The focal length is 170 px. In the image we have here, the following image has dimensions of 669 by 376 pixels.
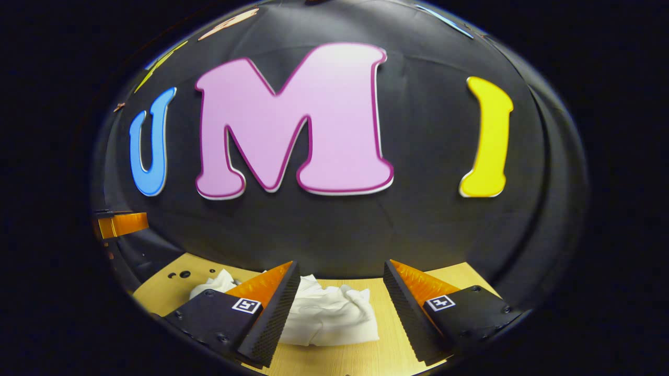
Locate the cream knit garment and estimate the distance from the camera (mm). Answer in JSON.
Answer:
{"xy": [326, 316], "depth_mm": 276}

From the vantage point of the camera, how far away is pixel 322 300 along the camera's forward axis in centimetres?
32.9

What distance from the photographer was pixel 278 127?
22.5cm

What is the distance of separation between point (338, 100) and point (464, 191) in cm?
30.7

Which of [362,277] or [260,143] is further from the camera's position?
[362,277]

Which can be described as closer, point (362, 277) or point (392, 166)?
point (392, 166)

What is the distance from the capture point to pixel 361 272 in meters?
0.39

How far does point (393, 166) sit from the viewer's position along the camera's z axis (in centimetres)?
25.5

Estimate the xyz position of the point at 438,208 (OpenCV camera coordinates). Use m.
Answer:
(0.206, 0.037, 0.288)

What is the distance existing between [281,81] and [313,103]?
0.07 m

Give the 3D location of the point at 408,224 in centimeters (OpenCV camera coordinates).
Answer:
(14.4, 7.1, 30.2)

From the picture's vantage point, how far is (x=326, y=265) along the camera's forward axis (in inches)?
14.60

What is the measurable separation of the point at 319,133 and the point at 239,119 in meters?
0.14

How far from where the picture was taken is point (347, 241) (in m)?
0.32

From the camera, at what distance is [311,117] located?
222 mm

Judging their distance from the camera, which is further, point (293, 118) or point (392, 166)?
point (392, 166)

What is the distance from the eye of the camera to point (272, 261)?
37.9 cm

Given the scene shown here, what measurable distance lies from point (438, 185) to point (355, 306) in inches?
13.68
